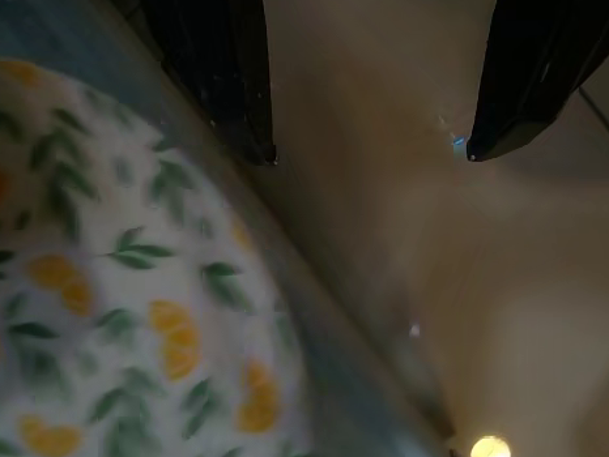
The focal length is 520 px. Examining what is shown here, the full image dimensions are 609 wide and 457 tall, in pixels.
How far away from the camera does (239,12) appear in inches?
3.02

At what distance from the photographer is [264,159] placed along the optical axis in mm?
107

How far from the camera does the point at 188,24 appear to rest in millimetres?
73

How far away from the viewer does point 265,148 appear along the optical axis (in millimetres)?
105

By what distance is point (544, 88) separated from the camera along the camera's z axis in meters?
0.080

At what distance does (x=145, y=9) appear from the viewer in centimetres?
7.3

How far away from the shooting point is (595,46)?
0.240 ft

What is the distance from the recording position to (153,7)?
72mm

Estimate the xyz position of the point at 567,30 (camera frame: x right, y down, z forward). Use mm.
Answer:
(38, -28, 71)

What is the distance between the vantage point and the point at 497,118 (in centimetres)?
9.3
